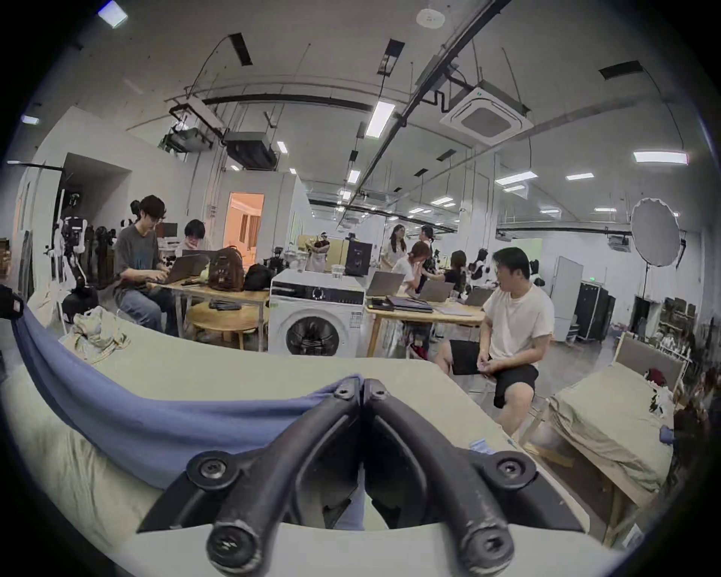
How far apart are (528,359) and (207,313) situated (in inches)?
91.50

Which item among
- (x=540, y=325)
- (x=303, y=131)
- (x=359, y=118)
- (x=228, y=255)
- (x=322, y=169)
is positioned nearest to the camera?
(x=540, y=325)

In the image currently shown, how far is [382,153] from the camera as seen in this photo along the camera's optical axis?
462.5 cm

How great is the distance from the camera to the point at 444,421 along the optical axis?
1.984 ft

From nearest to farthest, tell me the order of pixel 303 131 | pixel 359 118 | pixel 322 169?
pixel 359 118 → pixel 303 131 → pixel 322 169

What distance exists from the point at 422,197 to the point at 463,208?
2499mm

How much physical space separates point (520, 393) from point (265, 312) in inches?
66.85

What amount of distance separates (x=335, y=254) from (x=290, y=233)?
1787 mm

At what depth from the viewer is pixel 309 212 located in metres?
7.59

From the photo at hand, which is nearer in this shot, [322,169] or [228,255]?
[228,255]

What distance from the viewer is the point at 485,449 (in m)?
0.46

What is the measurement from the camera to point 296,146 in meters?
6.29

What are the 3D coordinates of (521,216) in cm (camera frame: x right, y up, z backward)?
(639.7, 287.2, -663.6)

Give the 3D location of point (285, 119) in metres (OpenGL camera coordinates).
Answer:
(-2.290, 5.171, -4.939)

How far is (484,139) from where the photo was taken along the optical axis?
2489 mm

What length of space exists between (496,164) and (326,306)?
7431mm

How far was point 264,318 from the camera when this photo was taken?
150.8 centimetres

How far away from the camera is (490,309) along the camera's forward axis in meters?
1.25

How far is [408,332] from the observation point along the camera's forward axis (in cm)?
213.3

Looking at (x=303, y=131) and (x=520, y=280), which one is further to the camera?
(x=303, y=131)

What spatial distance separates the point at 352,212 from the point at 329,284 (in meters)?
7.34

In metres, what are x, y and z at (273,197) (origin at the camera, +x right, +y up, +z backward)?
(-2.485, 2.610, -5.410)

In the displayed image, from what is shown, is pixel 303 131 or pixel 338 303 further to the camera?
pixel 303 131
